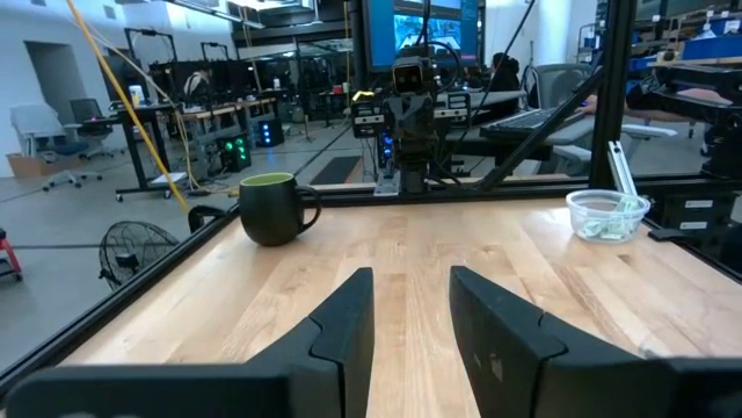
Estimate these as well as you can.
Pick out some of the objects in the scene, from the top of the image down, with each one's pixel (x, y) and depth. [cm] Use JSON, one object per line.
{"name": "gray office chair", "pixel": [555, 83], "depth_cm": 173.9}
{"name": "gray office chair", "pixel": [84, 110], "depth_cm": 444.0}
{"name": "standing desk", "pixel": [150, 115], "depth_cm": 370.4}
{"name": "black keyboard", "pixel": [522, 125], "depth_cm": 98.9}
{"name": "gray office chair", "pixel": [38, 128], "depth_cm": 426.3}
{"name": "computer tower", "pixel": [270, 134], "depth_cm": 472.3}
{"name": "computer tower", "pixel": [234, 153], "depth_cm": 418.5}
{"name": "cardboard box", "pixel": [22, 166], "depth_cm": 433.1}
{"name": "black mug", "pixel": [270, 207], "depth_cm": 57.8}
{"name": "clear plastic container", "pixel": [596, 215], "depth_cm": 53.7}
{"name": "black fan", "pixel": [126, 247], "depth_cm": 165.3}
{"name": "red stool", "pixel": [12, 266], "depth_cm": 231.9}
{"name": "standing desk", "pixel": [226, 301], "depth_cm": 46.6}

